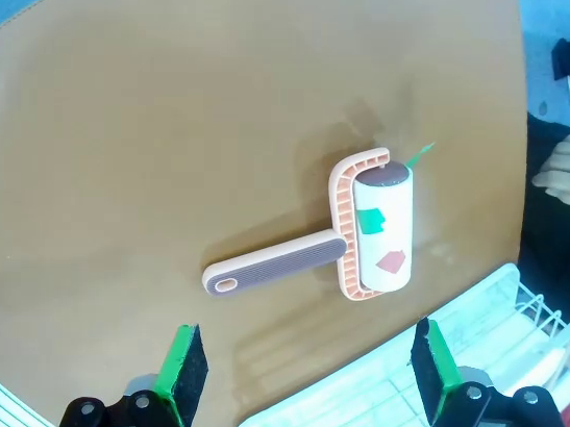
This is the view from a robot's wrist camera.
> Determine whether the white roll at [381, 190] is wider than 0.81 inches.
yes
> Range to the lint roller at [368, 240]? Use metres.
0.290
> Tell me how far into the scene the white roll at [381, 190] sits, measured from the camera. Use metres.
0.261
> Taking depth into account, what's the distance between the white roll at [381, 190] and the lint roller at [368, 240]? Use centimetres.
4.6
